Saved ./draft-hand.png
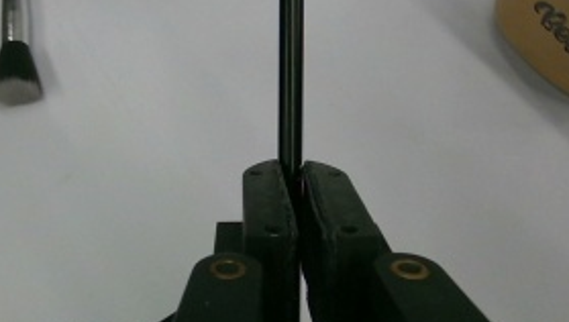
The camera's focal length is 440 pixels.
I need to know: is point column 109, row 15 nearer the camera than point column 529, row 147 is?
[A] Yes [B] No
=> B
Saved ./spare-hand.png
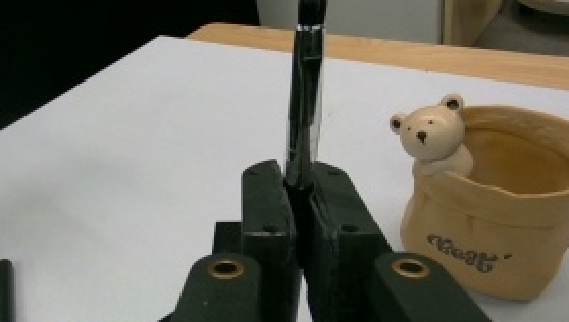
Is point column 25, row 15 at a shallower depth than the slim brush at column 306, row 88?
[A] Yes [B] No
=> B
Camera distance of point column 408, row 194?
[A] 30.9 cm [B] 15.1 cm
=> A
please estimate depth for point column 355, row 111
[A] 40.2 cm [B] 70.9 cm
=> A
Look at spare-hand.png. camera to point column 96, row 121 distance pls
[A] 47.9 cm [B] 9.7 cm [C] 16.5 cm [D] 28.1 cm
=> A
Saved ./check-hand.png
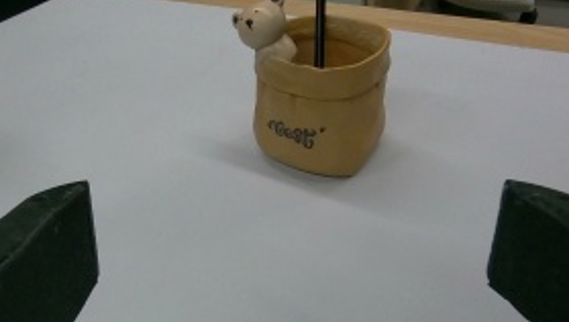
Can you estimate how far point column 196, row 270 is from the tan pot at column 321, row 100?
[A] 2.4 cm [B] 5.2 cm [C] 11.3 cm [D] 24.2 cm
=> C
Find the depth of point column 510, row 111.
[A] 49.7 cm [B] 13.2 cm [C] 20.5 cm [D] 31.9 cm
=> D
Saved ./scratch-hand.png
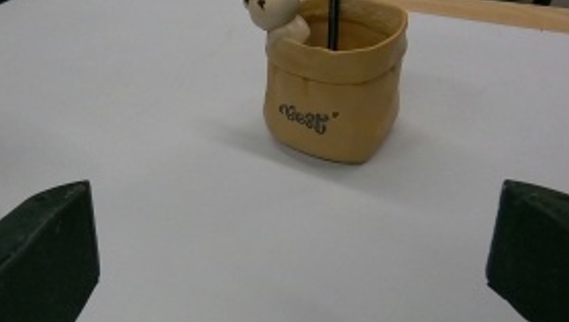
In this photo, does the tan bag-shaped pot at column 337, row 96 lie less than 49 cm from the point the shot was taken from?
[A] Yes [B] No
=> A
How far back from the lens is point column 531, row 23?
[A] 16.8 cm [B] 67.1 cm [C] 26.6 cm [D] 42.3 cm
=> D
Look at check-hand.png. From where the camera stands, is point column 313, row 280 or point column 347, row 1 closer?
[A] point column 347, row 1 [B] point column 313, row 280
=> B
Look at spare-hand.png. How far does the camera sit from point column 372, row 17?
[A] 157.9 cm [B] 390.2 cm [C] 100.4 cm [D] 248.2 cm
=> A
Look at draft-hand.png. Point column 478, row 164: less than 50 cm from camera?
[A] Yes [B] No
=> A
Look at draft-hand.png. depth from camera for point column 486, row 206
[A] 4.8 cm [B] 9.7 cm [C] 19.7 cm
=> C
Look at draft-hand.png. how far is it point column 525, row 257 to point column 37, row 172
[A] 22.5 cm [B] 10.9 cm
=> A
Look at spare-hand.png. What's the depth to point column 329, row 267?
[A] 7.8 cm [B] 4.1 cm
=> A
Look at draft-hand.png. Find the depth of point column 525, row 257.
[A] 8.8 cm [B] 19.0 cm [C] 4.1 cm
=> B
